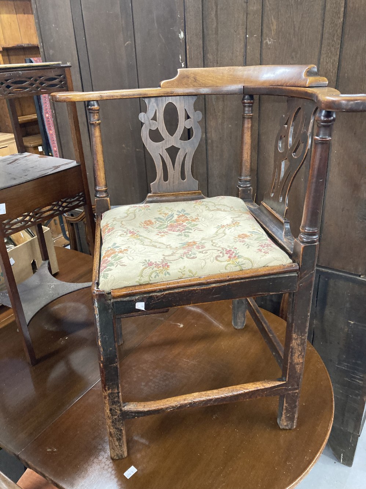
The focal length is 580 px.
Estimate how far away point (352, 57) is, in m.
1.558
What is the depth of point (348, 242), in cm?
177.2
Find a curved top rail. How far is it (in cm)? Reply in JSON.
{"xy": [248, 76], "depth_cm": 163.0}
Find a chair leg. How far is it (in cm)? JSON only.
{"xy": [109, 374], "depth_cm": 137.4}
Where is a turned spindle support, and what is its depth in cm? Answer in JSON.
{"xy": [317, 178], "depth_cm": 129.6}
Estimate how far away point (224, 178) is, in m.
2.030
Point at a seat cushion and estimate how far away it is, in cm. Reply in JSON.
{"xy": [181, 242], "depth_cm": 146.2}
